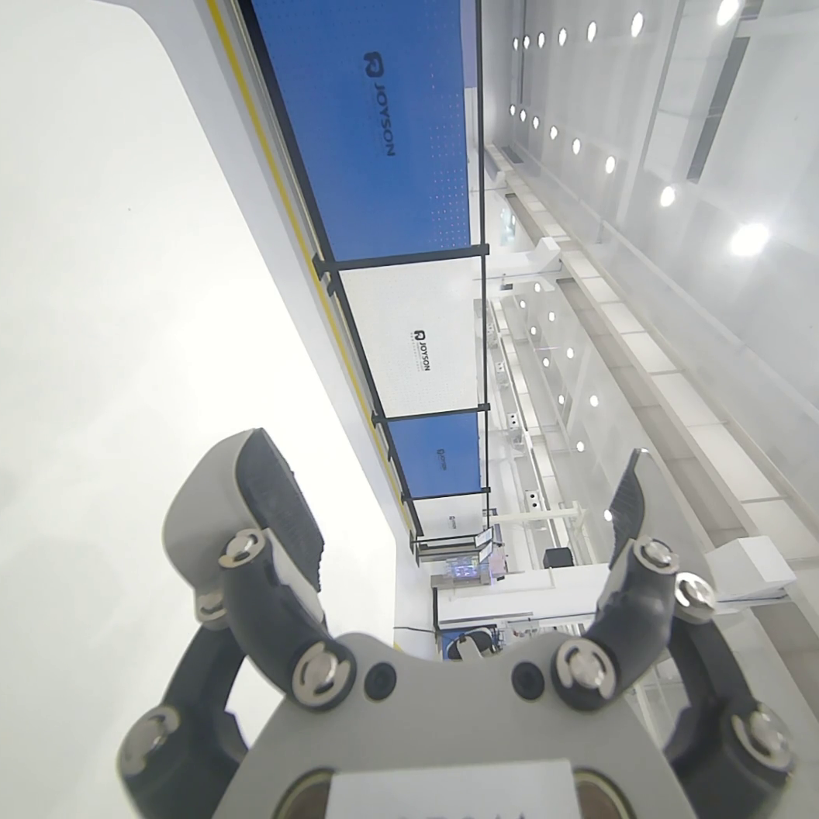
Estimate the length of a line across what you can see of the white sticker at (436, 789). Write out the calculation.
True size ~ 3.3 cm
Edge pixels: (330, 789), (574, 789)
Size in pixels = 574 - 330 = 244 px
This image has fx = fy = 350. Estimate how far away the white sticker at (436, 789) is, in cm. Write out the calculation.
Distance = focal length * true size / size in pixels = 350 * 3.3 / 244 = 4.7 cm
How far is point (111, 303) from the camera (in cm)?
22.2
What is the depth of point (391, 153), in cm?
182.0
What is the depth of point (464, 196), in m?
1.883
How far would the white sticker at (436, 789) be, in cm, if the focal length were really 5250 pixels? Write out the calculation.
Distance = focal length * true size / size in pixels = 5250 * 3.3 / 244 = 71.0 cm
